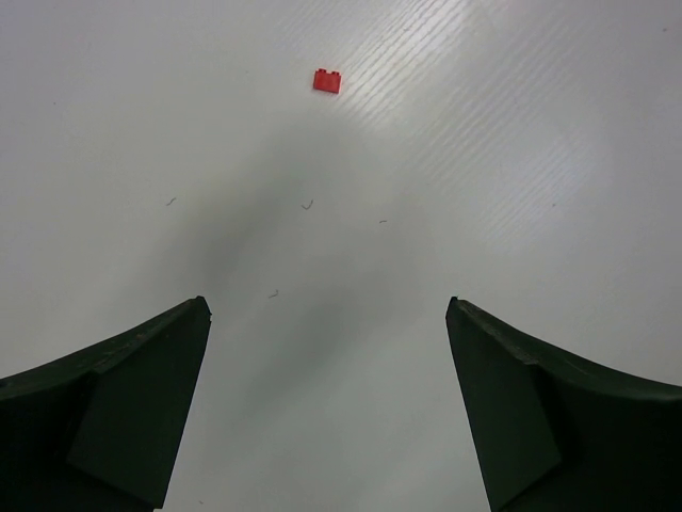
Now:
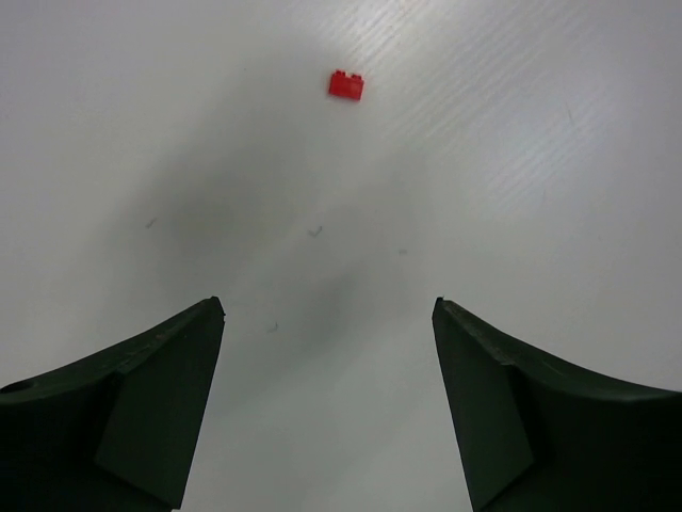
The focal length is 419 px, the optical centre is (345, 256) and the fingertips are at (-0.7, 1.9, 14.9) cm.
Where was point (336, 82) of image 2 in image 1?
[318, 79]
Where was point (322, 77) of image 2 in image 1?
[307, 75]
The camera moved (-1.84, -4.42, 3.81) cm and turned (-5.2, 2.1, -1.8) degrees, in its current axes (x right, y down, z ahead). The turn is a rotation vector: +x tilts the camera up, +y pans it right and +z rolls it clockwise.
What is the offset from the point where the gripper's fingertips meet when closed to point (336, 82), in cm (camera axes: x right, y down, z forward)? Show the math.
Match in image 1: (318, 79)
Lens distortion: small
With the camera's turn undone = (318, 79) rotated by (5.2, -2.1, 1.8) degrees = (307, 31)
Shift in y = 31 - 82 = -51 px
Pixels from centre = 31 - 256 = -225 px
Depth = (focal length * move down - pixels from centre * move ahead) / shift = (419 * (-4.42) - (-225) * 3.81) / (-51) = (-1851.98 - (-857.25)) / (-51) = -994.73 / (-51) = 19.5 cm
Right of the camera = (x - centre x) * depth / focal length = (336 - 345) * 19.5 / 419 = -0.4 cm
Down from the camera = (y - centre y) * depth / focal length = (82 - 256) * 19.5 / 419 = -8.1 cm
From the fingertips = (right, down, depth) - fingertips = (-0.4, -8.1, 19.5) - (-0.7, 1.9, 14.9) = (0.3, -10.0, 4.6) cm
Between the fingers? no
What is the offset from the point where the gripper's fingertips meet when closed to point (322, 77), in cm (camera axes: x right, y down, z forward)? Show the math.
Match in image 1: (307, 75)
Lens distortion: small
With the camera's turn undone = (307, 75) rotated by (5.2, -2.1, 1.8) degrees = (296, 26)
Shift in y = 26 - 77 = -51 px
Pixels from centre = 26 - 256 = -230 px
Depth = (focal length * move down - pixels from centre * move ahead) / shift = (419 * (-4.42) - (-230) * 3.81) / (-51) = (-1851.98 - (-876.3)) / (-51) = -975.68 / (-51) = 19.1 cm
Right of the camera = (x - centre x) * depth / focal length = (322 - 345) * 19.1 / 419 = -1.0 cm
Down from the camera = (y - centre y) * depth / focal length = (77 - 256) * 19.1 / 419 = -8.2 cm
From the fingertips = (right, down, depth) - fingertips = (-1.0, -8.2, 19.1) - (-0.7, 1.9, 14.9) = (-0.3, -10.1, 4.2) cm
Between the fingers? no
